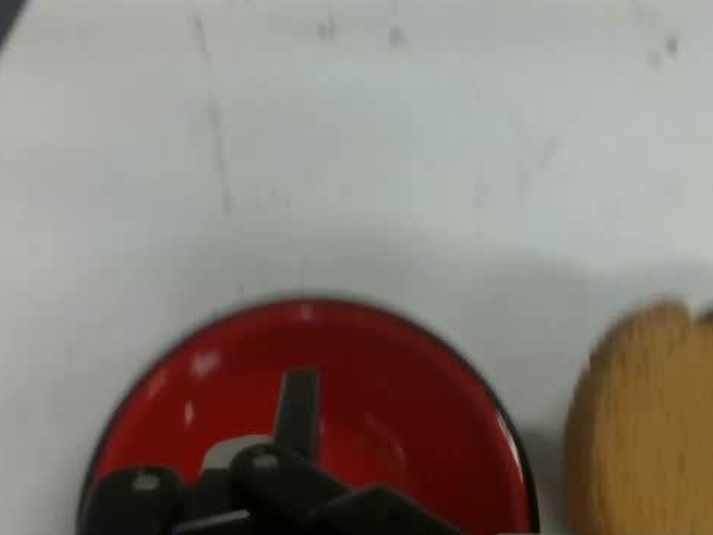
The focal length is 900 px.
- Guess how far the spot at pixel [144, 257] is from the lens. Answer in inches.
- ~15.5 inches
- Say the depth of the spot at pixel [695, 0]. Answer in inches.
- ~16.3 inches
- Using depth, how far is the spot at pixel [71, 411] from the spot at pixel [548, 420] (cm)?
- ~19.1 centimeters
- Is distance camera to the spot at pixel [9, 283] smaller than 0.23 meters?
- No
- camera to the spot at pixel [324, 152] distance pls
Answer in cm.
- ~40.1 centimeters
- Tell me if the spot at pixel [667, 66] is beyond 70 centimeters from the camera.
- No
